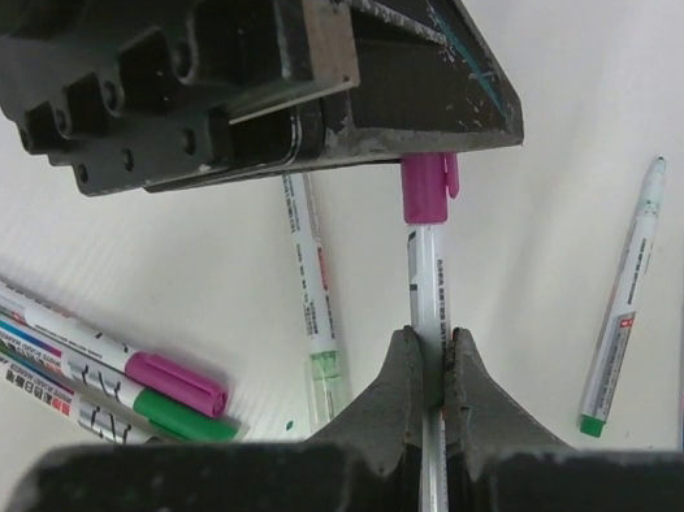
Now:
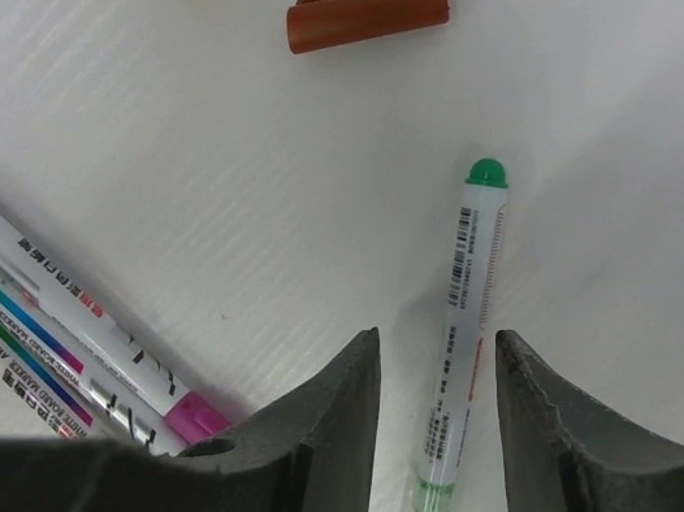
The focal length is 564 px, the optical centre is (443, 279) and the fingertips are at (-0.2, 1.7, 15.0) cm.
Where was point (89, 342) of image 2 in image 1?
[62, 337]
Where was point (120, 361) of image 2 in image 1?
[86, 342]
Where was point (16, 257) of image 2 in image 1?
[6, 294]
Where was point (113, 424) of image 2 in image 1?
[89, 386]
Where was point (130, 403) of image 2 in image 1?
[98, 368]
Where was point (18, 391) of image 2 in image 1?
[18, 383]
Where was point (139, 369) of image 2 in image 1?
[100, 343]
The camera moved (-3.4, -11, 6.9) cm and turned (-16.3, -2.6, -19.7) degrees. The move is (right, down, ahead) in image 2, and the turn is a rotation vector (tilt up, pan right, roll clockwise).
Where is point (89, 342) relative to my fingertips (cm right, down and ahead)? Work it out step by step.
Same point in image 1: (62, 337)
Lens distortion: small
Corrected for the turn = (62, 337) rotated by (16.3, 2.6, 19.7) degrees = (113, 48)
Parallax in y = 48 − 342 = -294 px
Pixels from centre = 48 − 279 = -231 px
Depth = (focal length × move down − pixels from centre × move ahead) ÷ parallax = (564 × (-11) − (-231) × 6.9) ÷ (-294) = (-6204 − (-1593.9)) ÷ (-294) = -4610.1 ÷ (-294) = 15.7 cm
Right of the camera ≈ -10.0 cm
Down from the camera ≈ 1.8 cm
Offset = (right, down, depth) − fingertips = (-10.0, 1.8, 15.7) − (-0.2, 1.7, 15.0) = (-9.8, 0.1, 0.7) cm
Between the fingers? no
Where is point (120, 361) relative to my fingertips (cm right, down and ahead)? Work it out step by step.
Same point in image 1: (86, 342)
Lens distortion: small
Corrected for the turn = (86, 342) rotated by (16.3, 2.6, 19.7) degrees = (135, 62)
Parallax in y = 62 − 361 = -299 px
Pixels from centre = 62 − 279 = -217 px
Depth = (focal length × move down − pixels from centre × move ahead) ÷ parallax = (564 × (-11) − (-217) × 6.9) ÷ (-299) = (-6204 − (-1497.3)) ÷ (-299) = -4706.7 ÷ (-299) = 15.7 cm
Right of the camera = (x − centre x) × depth ÷ focal length = (120 − 443) × 15.7 ÷ 564 = -9.0 cm
Down from the camera = (y − centre y) × depth ÷ focal length = (361 − 279) × 15.7 ÷ 564 = 2.3 cm
Offset = (right, down, depth) − fingertips = (-9.0, 2.3, 15.7) − (-0.2, 1.7, 15.0) = (-8.8, 0.6, 0.7) cm
Between the fingers? no
